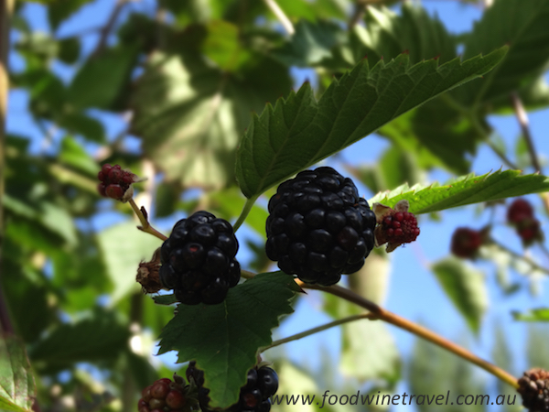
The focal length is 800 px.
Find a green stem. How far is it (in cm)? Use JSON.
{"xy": [319, 330], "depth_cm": 17.0}
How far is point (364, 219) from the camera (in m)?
0.152
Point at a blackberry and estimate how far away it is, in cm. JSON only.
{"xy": [319, 227], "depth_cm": 15.0}
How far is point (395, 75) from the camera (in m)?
0.148
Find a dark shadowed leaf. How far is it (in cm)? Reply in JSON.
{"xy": [230, 332], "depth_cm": 14.4}
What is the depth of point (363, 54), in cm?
22.6
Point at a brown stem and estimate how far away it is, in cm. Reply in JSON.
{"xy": [415, 330], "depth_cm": 17.3}
